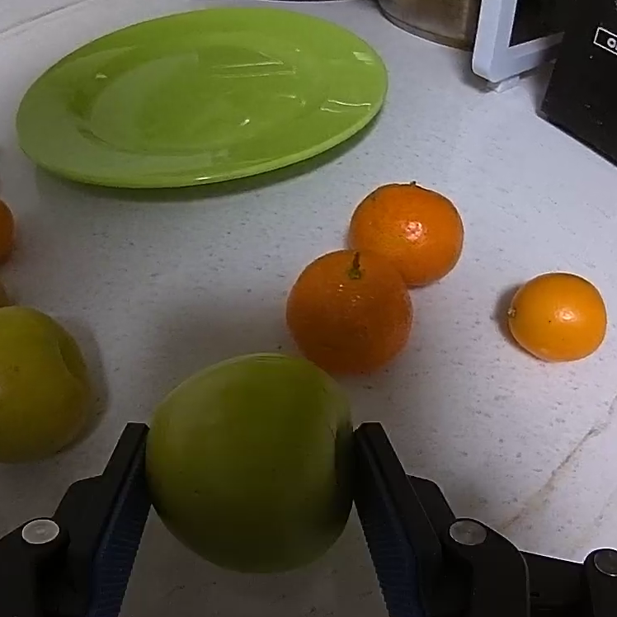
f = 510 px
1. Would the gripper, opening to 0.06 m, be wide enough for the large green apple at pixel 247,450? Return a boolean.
true
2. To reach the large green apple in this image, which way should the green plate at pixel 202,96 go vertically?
down
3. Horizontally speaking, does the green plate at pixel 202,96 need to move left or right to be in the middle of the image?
right
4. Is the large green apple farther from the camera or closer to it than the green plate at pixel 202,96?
closer
